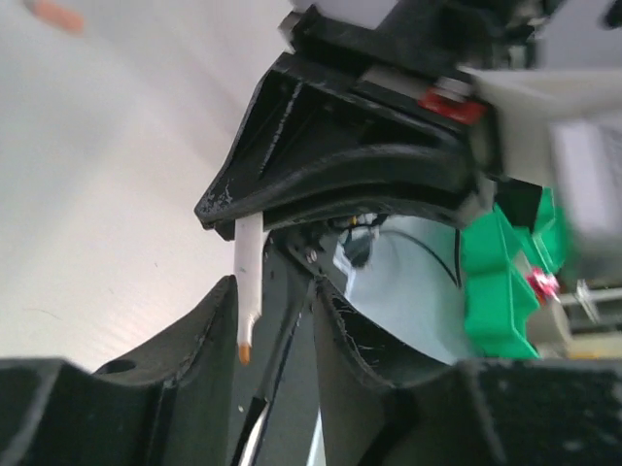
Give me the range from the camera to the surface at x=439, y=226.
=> 75.7cm
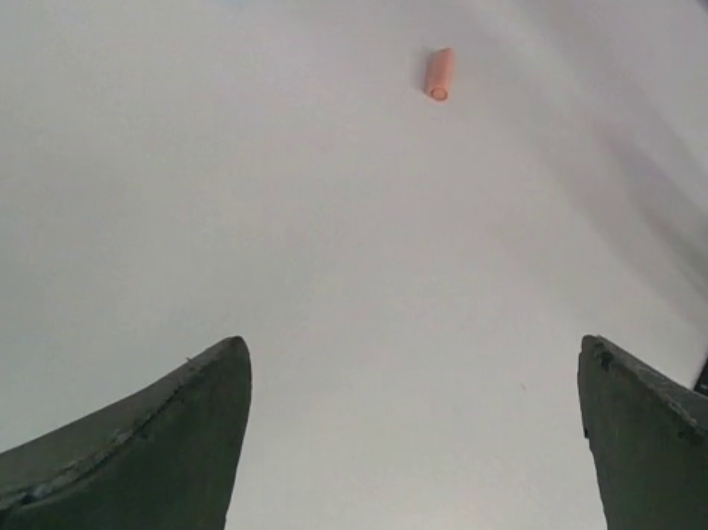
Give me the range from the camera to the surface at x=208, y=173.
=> 28.3cm
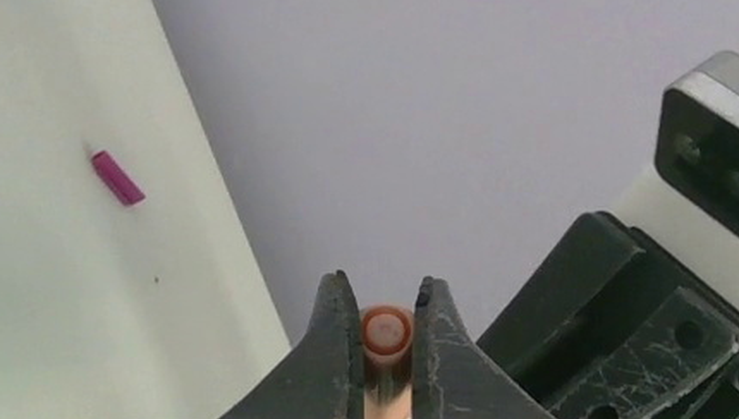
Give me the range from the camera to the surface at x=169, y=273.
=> 51.4cm
